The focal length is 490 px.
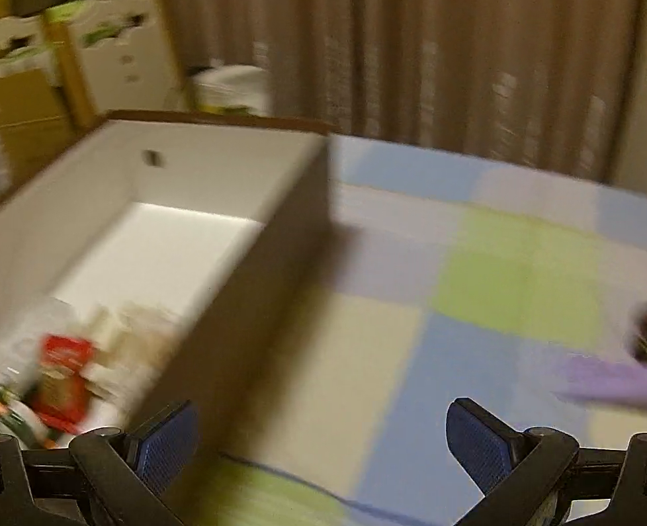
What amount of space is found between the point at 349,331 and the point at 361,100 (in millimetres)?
1265

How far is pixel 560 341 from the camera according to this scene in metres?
0.359

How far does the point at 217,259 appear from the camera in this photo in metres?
0.454

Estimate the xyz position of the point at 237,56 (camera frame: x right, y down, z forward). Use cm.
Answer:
(-28.5, -69.5, 154.3)

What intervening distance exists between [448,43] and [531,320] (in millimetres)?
1195

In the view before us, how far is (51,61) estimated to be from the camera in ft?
3.027

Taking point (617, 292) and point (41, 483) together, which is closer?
point (41, 483)

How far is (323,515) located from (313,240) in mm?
226

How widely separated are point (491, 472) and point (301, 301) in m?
0.314

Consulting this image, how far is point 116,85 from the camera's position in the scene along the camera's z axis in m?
1.040

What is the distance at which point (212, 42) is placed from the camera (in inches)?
60.45

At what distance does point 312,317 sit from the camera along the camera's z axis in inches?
15.50

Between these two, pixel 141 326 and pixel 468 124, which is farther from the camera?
pixel 468 124

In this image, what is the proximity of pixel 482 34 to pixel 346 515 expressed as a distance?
54.34 inches

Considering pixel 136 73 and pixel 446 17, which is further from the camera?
pixel 446 17

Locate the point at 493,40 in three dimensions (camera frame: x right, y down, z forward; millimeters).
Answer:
(493, -649, 1273)

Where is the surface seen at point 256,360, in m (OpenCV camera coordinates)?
(-0.047, 0.068, 0.338)

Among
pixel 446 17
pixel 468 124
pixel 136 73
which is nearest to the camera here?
pixel 136 73

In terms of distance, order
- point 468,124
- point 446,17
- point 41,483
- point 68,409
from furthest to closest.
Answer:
point 468,124 > point 446,17 > point 68,409 > point 41,483

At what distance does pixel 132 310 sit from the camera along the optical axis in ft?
1.208

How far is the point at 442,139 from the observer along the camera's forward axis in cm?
152.5

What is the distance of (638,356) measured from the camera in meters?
0.332

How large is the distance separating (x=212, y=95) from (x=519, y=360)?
454 mm
